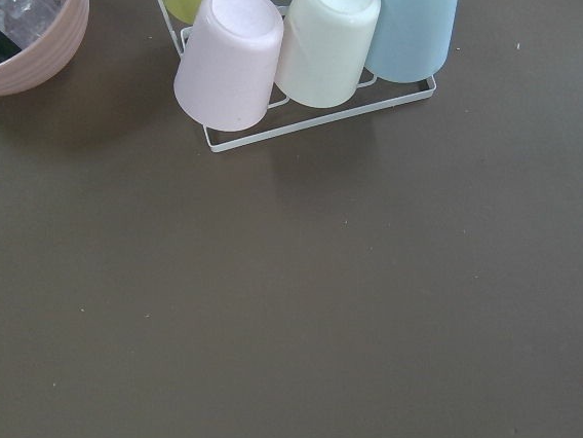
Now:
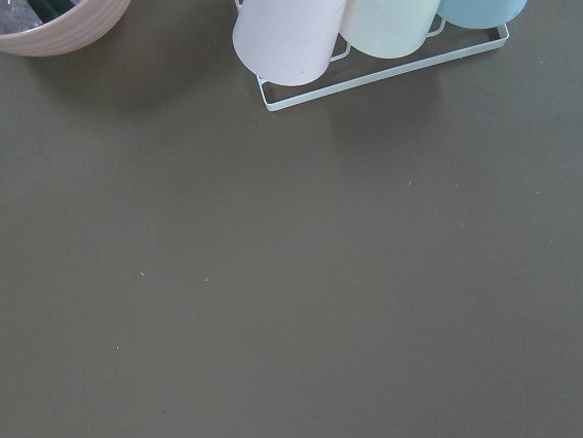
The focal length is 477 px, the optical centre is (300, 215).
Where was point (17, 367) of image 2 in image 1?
out of view
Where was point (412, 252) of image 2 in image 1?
[348, 288]
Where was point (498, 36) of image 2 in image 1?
[427, 87]
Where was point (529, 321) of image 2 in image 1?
[457, 353]
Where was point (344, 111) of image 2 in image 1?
[285, 153]
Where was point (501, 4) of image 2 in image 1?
[421, 62]
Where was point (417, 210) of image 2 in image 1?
[352, 247]
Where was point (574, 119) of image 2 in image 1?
[495, 164]
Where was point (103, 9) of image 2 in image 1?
[50, 54]
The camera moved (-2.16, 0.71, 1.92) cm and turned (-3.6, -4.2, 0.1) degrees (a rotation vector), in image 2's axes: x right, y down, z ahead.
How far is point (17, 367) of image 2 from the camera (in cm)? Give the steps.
In image 1: out of view, so can't triangulate
Depth ≈ 41.8 cm
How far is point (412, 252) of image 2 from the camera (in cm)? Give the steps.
In image 1: (348, 288)
Lens distortion: small
Without the rotation = (348, 288) rotated by (3.6, 4.2, -0.1) degrees = (383, 258)
Parallax in x = 383 - 412 = -29 px
Pixels from centre = 383 - 300 = 83 px
Depth = (focal length × move right - pixels from centre × move ahead) / parallax = (477 × (-2.16) - 83 × 1.92) / (-29) = (-1030.32 - 159.36) / (-29) = -1189.68 / (-29) = 41.0 cm
